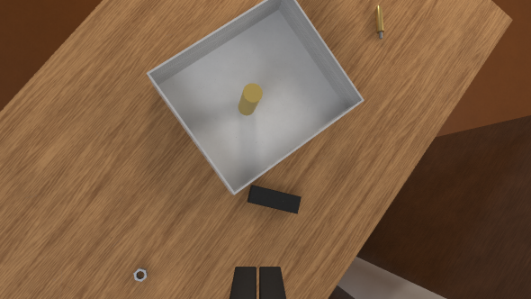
Is the bin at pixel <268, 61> higher or lower than the gripper's aim point in the wrist camera, and by what distance in centimetres? Count down as positive.
-7.3
what in-plane offset gets the end effector aligned with pixel <238, 67> in the wrist cam view
Answer in centimetres. Count left and down as positive.
(+3.0, -6.6)
need to line up on the cylinder, how much each way
Answer in centimetres. Positive means left and down.
(+1.1, -3.2)
You're trying to reach the bin. Move left or right?
right
